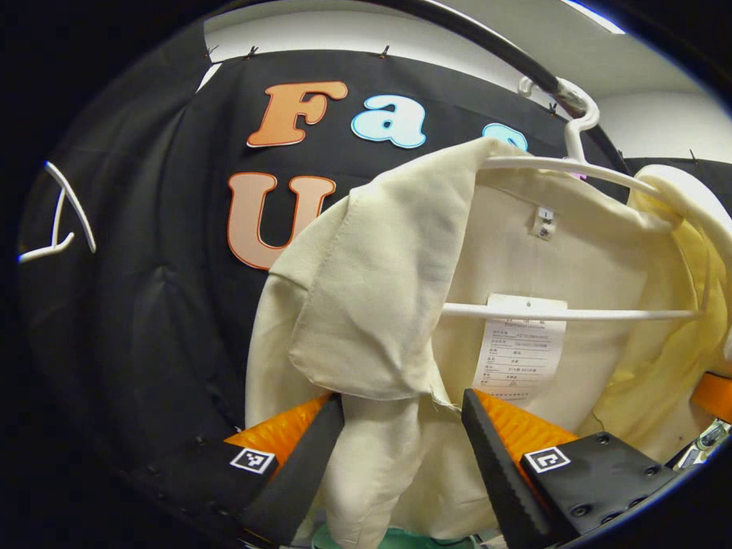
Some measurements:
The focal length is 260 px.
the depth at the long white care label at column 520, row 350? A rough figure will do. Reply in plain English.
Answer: The depth is 11 cm.
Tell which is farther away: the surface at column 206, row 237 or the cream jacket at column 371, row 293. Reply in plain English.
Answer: The surface at column 206, row 237 is further away.
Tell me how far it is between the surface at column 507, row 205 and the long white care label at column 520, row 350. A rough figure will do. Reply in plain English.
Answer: Somewhere around 9 cm.
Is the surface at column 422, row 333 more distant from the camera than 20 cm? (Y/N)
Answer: N
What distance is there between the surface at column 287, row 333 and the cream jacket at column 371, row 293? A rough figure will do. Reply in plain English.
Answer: 5 cm
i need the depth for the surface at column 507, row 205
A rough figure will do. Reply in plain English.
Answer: Somewhere near 12 cm.
